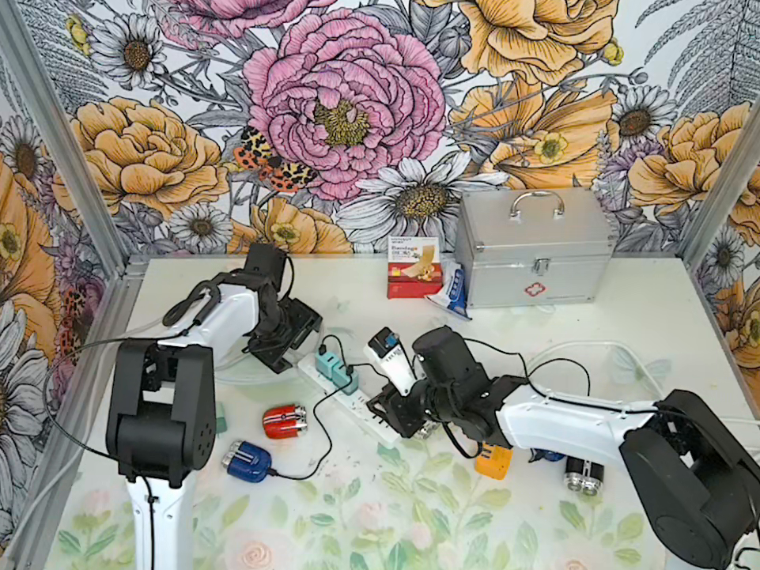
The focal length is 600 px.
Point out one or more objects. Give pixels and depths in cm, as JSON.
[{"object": "red white bandage box", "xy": [414, 267], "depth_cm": 116.9}, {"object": "blue white tissue pack", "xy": [451, 296], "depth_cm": 112.6}, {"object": "teal USB charger", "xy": [329, 366], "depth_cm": 98.8}]
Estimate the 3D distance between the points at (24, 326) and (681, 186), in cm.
118.7
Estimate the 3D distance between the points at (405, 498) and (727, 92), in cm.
84.9
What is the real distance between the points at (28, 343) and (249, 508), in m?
0.45
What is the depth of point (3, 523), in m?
0.90
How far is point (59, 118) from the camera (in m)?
1.01
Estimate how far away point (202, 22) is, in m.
0.91
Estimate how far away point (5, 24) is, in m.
0.88
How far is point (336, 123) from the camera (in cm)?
104.4
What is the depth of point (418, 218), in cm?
120.7
